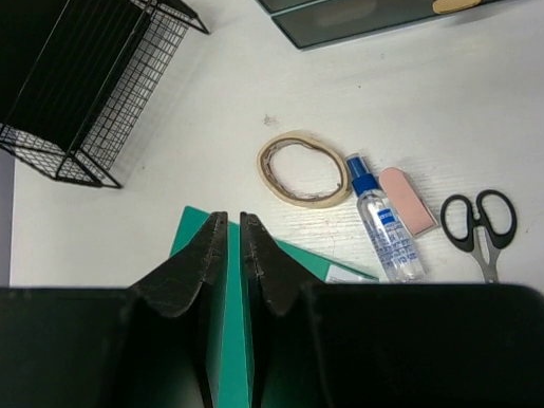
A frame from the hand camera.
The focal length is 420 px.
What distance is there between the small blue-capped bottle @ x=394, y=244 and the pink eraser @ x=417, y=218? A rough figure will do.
32 millimeters
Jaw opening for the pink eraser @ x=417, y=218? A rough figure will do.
22 millimeters
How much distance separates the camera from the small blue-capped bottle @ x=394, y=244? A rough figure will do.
376 millimeters
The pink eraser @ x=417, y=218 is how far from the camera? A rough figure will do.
366 millimeters
